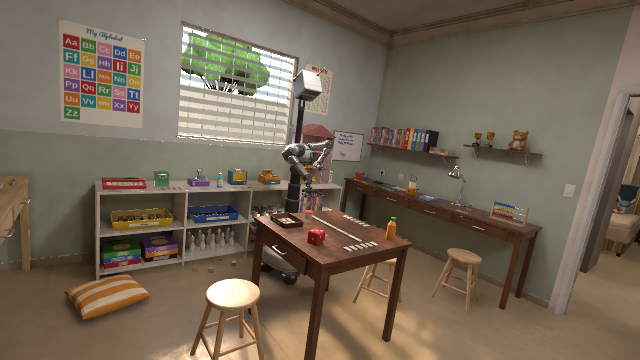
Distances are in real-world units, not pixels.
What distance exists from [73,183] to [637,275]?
6.777 metres

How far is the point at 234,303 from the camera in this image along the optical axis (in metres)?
1.541

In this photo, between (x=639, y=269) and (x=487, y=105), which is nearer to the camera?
(x=487, y=105)

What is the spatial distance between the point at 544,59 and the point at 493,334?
101.30 inches

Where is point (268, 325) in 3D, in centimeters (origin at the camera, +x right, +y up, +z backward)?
(-36.4, -102.7, -207.5)

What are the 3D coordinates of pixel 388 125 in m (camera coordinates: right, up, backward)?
(1.004, 0.799, -4.309)

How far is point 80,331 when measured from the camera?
1.798 meters

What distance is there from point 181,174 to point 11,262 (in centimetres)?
139.7

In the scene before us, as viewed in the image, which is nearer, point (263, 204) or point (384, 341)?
point (384, 341)

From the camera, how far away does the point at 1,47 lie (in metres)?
2.037

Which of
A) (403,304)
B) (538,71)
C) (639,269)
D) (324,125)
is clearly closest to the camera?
(403,304)

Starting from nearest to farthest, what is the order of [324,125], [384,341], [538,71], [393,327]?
1. [384,341]
2. [393,327]
3. [538,71]
4. [324,125]

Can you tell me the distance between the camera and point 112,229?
2.401 meters

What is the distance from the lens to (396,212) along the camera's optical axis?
4.201 metres

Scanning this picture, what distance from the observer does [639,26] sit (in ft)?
7.742

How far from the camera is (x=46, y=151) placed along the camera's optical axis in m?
2.289

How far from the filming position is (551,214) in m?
2.806

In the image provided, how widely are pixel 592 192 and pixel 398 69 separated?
264.3 cm

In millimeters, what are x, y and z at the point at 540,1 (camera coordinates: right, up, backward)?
(2088, 1690, -2783)

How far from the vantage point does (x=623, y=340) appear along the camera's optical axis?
247.2 cm

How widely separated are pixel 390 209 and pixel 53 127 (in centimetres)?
378.2

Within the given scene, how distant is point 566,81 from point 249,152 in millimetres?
3196
